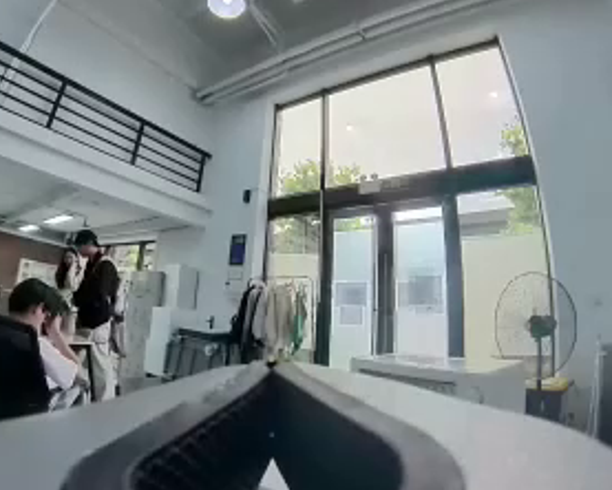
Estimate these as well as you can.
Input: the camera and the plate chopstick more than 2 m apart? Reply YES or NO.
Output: not in this picture
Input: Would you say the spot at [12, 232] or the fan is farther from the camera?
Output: the spot at [12, 232]
